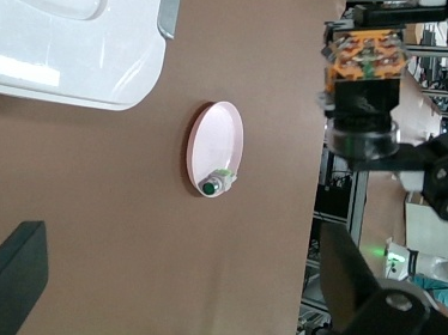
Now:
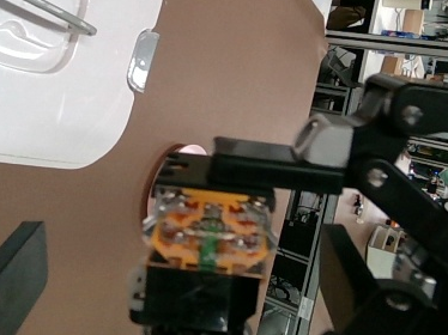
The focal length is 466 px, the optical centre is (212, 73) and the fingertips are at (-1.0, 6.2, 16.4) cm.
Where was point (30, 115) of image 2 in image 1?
[76, 58]
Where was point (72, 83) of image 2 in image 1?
[109, 29]
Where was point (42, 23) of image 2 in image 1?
out of view
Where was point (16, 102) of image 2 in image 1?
[63, 46]
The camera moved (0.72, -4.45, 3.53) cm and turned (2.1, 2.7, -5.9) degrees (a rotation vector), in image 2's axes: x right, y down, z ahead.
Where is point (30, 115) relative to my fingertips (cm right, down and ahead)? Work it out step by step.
Same point in image 1: (76, 58)
Lens distortion: small
Corrected for the turn = (76, 58) rotated by (-2.1, -2.7, 5.9) degrees = (53, 60)
Shift in y = 60 - 115 = -55 px
Pixels from centre = 60 - 73 = -13 px
Depth = (focal length · move down - pixels from centre · move ahead) / shift = (466 · (-4.45) - (-13) · 3.53) / (-55) = (-2073.7 - (-45.89)) / (-55) = -2027.81 / (-55) = 36.9 cm
Right of the camera = (x - centre x) · depth / focal length = (30 - 212) · 36.9 / 466 = -14.4 cm
Down from the camera = (y - centre y) · depth / focal length = (115 - 73) · 36.9 / 466 = 3.3 cm
From the fingertips = (right, down, depth) - fingertips = (-14.4, 3.3, 36.9) - (-1.0, 6.2, 16.4) = (-13.4, -2.9, 20.5) cm
Would closing now pinch that exact spot? no
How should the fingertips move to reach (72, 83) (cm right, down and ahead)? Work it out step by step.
Same point in image 1: (109, 29)
Lens distortion: small
Corrected for the turn = (109, 29) rotated by (-2.1, -2.7, 5.9) degrees = (90, 34)
Shift in y = 34 - 83 = -49 px
Pixels from centre = 34 - 73 = -39 px
Depth = (focal length · move down - pixels from centre · move ahead) / shift = (466 · (-4.45) - (-39) · 3.53) / (-49) = (-2073.7 - (-137.67)) / (-49) = -1936.03 / (-49) = 39.5 cm
Right of the camera = (x - centre x) · depth / focal length = (72 - 212) · 39.5 / 466 = -11.9 cm
Down from the camera = (y - centre y) · depth / focal length = (83 - 73) · 39.5 / 466 = 0.8 cm
From the fingertips = (right, down, depth) - fingertips = (-11.9, 0.8, 39.5) - (-1.0, 6.2, 16.4) = (-10.9, -5.4, 23.1) cm
Would closing now pinch that exact spot? no
